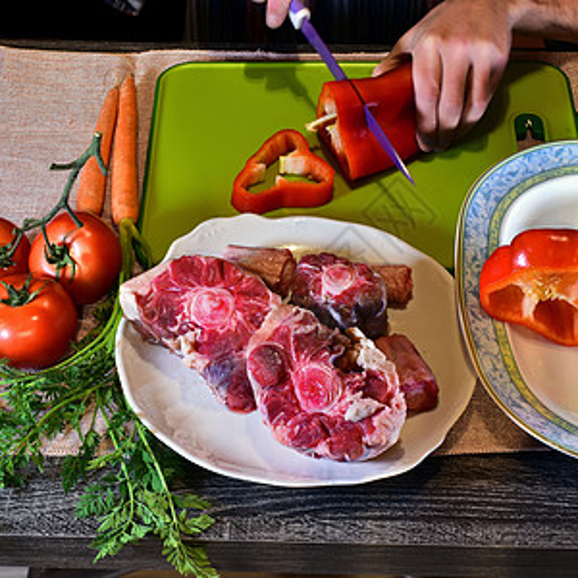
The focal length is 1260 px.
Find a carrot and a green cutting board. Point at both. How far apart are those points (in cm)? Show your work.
Carrot: pixel (126, 157), depth ≈ 111.0 cm
Green cutting board: pixel (288, 101), depth ≈ 116.9 cm
Gap across the image ≈ 15.2 cm
Depth gap = 116.9 − 111.0 = 5.9 cm
Total distance = √(gap across the image² + depth gap²) = √(15.2² + 5.9²) = 16.3 cm
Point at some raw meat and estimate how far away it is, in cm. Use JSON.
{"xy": [324, 388], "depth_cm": 89.5}
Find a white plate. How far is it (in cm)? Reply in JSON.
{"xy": [247, 434], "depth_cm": 93.3}
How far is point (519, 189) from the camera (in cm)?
105.5
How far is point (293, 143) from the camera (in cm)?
113.0
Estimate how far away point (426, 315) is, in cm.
100.5
